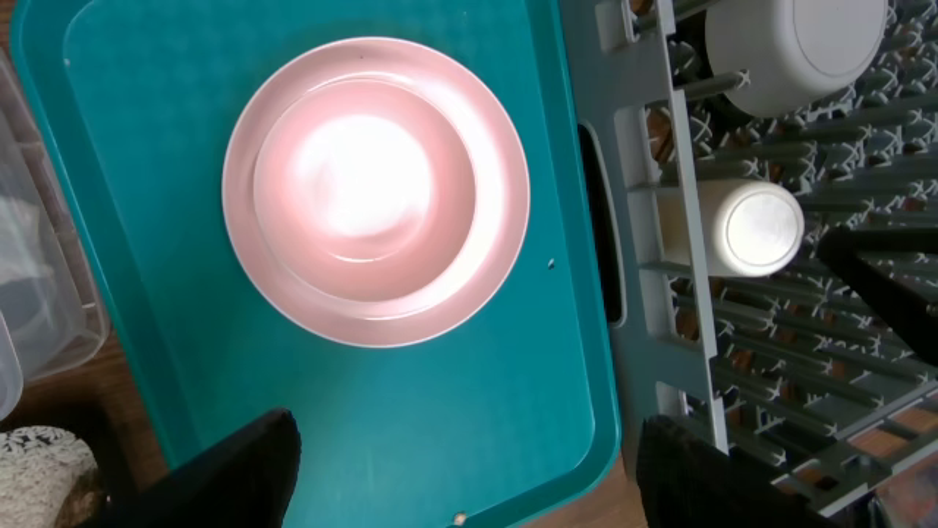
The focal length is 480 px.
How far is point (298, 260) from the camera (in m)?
0.29
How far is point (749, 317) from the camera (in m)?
0.33
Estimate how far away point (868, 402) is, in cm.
41.8
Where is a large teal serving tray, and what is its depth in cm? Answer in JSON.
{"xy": [458, 424], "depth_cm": 35.0}
